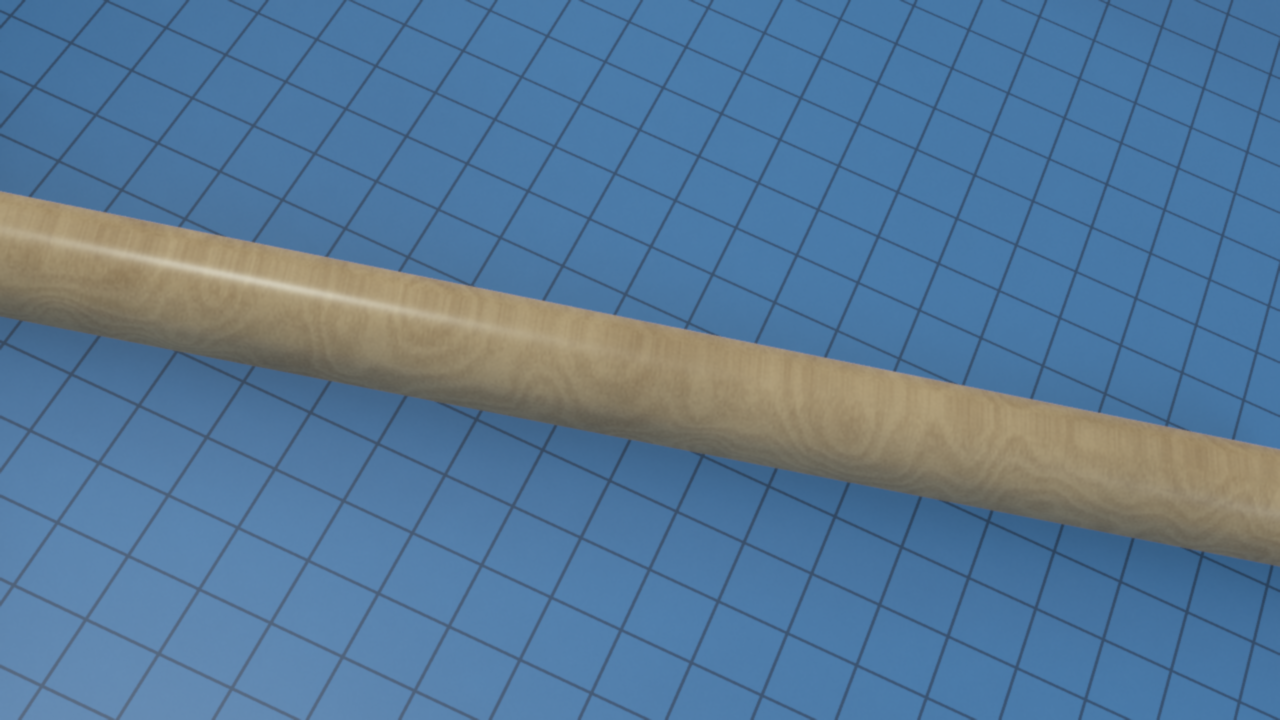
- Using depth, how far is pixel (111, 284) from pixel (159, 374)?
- 0.025 metres
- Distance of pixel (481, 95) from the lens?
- 0.473 metres
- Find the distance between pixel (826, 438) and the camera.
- 0.413 metres
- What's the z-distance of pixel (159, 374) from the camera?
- 0.415 metres
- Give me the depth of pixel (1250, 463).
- 0.425 metres
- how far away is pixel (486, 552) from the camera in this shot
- 0.407 metres
